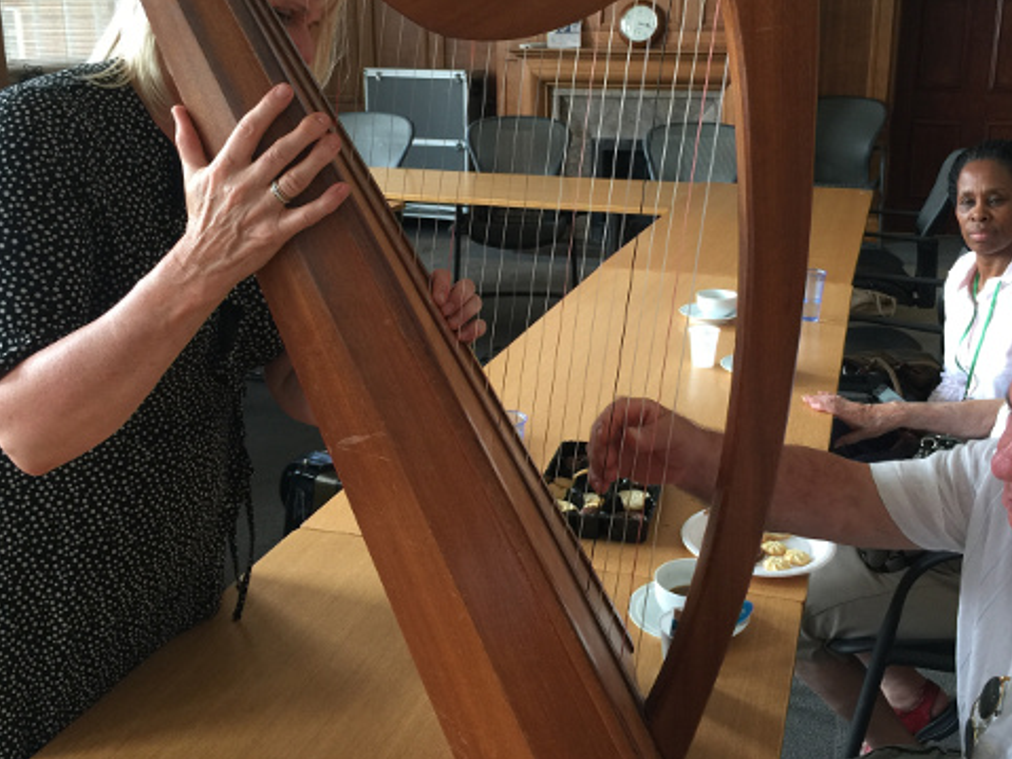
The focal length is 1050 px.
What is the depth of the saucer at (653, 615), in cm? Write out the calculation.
Opposite edges: (628, 604), (747, 626)
True size ≈ 13.5 cm
Apparent size = √((747 - 628)² + (626 - 604)²) = 121 px
Depth = focal length · true size / apparent size = 1050 · 13.5 / 121 = 117.1 cm
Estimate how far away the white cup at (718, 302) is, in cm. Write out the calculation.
Opposite edges: (695, 302), (737, 302)
True size ≈ 9.2 cm
Apparent size = 737 - 695 = 42 px
Depth = focal length · true size / apparent size = 1050 · 9.2 / 42 = 230.0 cm
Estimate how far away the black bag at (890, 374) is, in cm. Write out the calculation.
Opposite edges: (840, 374), (940, 376)
True size ≈ 25.4 cm
Apparent size = √((940 - 840)² + (376 - 374)²) = 100 px
Depth = focal length · true size / apparent size = 1050 · 25.4 / 100 = 266.7 cm
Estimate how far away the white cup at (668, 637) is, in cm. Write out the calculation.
Opposite edges: (675, 609), (664, 658)
True size ≈ 5.3 cm
Apparent size = √((675 - 664)² + (658 - 609)²) = 50 px
Depth = focal length · true size / apparent size = 1050 · 5.3 / 50 = 111.3 cm
